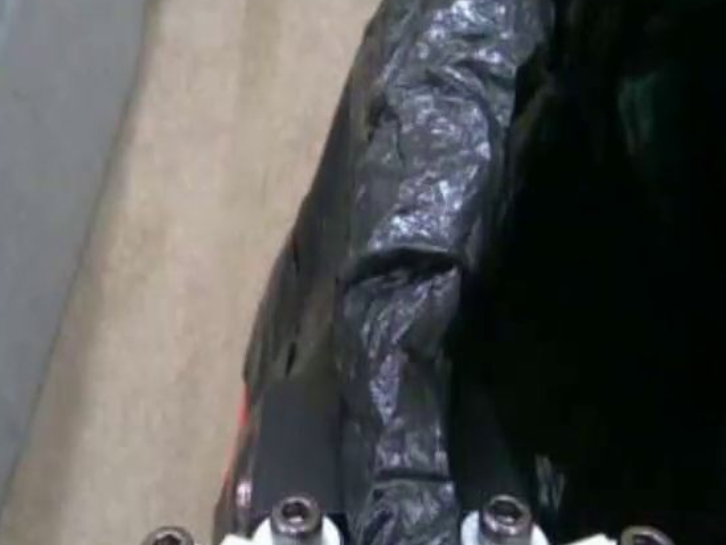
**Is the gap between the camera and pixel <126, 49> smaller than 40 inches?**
Yep.

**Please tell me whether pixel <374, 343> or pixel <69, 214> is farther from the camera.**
Pixel <69, 214>.

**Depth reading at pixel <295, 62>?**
Around 27.2 inches.

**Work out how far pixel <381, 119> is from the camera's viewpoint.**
Around 4.9 inches.

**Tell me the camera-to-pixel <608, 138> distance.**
Around 7.2 inches.

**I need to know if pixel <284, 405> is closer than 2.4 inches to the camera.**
Nope.

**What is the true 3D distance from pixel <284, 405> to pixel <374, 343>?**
Around 0.8 inches.

